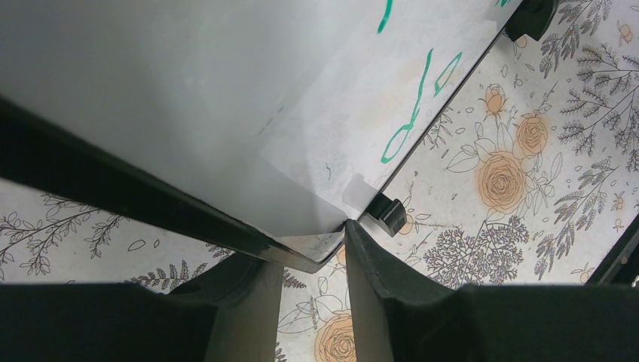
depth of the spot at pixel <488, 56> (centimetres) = 21.4
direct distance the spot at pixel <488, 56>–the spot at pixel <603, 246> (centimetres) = 17.0
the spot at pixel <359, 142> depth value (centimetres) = 9.7
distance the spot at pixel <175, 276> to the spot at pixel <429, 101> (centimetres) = 15.1
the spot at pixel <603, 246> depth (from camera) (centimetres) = 24.2
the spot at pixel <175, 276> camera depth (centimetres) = 16.6
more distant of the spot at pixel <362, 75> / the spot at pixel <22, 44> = spot at pixel <362, 75>
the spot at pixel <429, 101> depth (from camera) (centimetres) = 14.4
